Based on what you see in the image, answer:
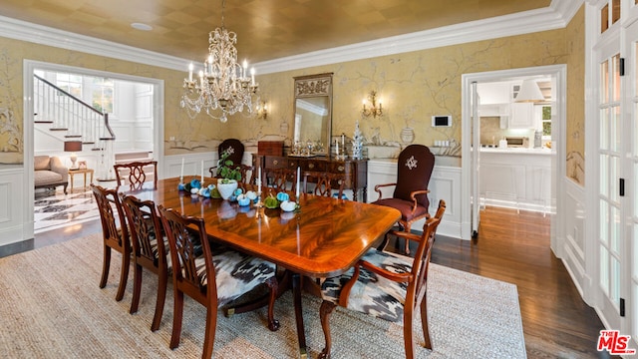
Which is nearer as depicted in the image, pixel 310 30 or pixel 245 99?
pixel 245 99

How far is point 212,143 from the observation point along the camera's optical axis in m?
6.27

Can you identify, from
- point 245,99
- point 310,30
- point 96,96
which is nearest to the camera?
point 245,99

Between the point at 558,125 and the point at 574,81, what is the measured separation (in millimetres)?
572

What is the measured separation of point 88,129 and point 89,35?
424 centimetres

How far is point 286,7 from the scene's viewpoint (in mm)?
3285

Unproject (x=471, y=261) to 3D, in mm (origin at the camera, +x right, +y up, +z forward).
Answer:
(1593, -862, 3311)

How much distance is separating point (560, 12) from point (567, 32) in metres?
0.24

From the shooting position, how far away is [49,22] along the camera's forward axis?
147 inches

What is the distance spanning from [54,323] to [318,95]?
4199 mm

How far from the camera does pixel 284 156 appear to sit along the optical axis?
17.8 ft

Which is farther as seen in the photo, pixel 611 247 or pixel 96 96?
pixel 96 96

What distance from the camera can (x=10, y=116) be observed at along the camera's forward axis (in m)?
3.80

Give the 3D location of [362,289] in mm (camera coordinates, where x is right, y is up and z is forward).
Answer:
(236, -601, 1723)

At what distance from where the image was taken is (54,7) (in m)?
3.30

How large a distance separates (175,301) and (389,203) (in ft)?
8.26

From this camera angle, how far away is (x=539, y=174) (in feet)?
17.6

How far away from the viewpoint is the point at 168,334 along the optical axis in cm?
208

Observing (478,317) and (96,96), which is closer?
(478,317)

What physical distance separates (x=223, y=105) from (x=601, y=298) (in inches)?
136

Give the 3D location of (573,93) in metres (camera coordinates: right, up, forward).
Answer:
(2.42, 0.82, 3.01)

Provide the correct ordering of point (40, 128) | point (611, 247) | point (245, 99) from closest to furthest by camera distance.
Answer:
point (611, 247) → point (245, 99) → point (40, 128)

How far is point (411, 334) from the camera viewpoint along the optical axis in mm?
1628
